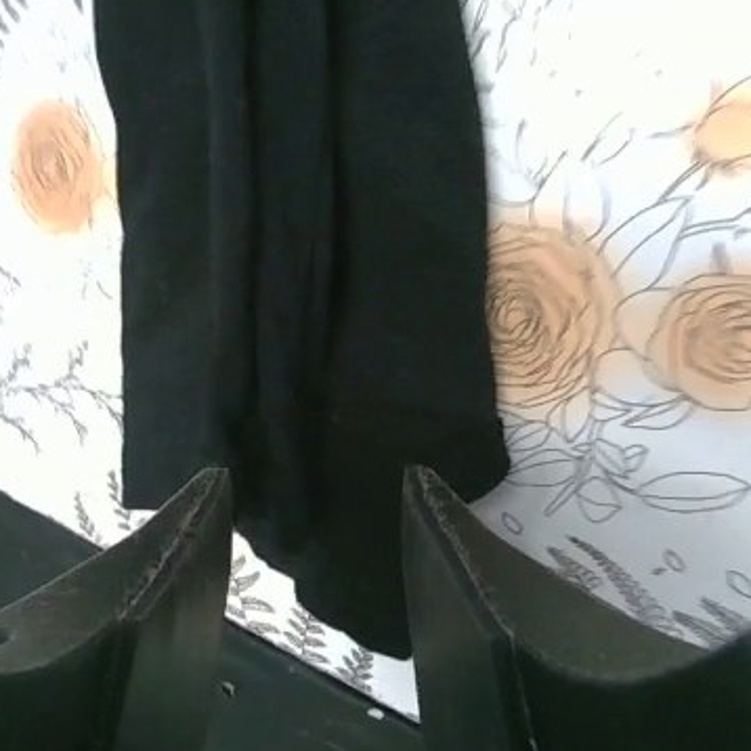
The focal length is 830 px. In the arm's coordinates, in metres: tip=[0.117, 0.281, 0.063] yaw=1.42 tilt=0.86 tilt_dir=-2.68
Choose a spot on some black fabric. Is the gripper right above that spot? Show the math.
Black fabric: pixel (284, 49)
Going straight down, the gripper lands at: (429, 436)
Error right in the image: about -0.033 m
Error up in the image: about 0.085 m
Image right, in the arm's axes = (cos(yaw), sin(yaw)) = (cos(1.42), sin(1.42)) = (0.150, 0.989)
Image up, in the arm's axes = (-sin(yaw), cos(yaw)) = (-0.989, 0.150)
Move = error right * image right + error up * image up = -0.033 * (0.150, 0.989) + 0.085 * (-0.989, 0.150) = (-0.089, -0.020) m
Goal = tip + move = (0.117, 0.281) + (-0.089, -0.020) = (0.028, 0.261) m
Distance to move = sqrt((-0.089)^2 + (-0.020)^2) = 0.091 m
Lined up (within 0.02 m)? 0.091 >= 0.02, so no
